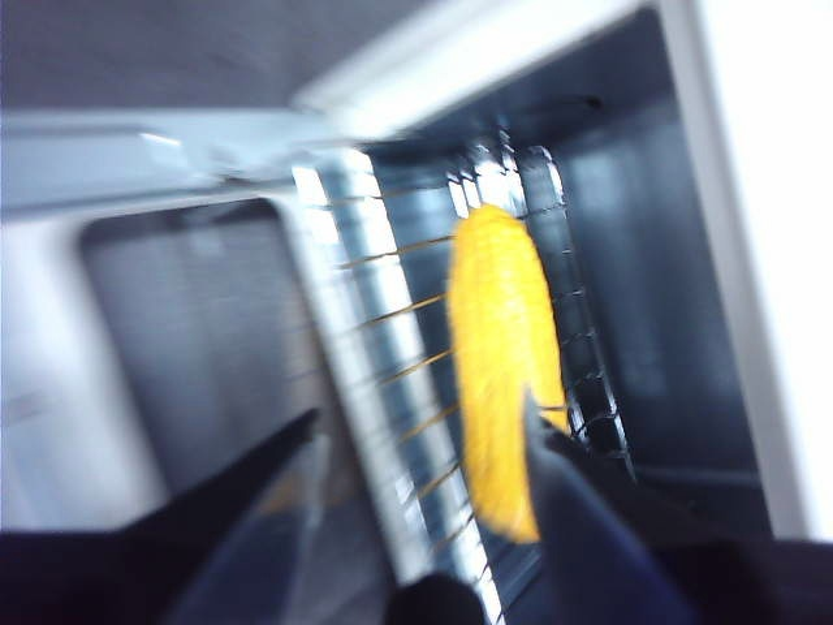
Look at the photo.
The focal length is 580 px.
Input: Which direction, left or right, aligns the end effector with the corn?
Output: Right.
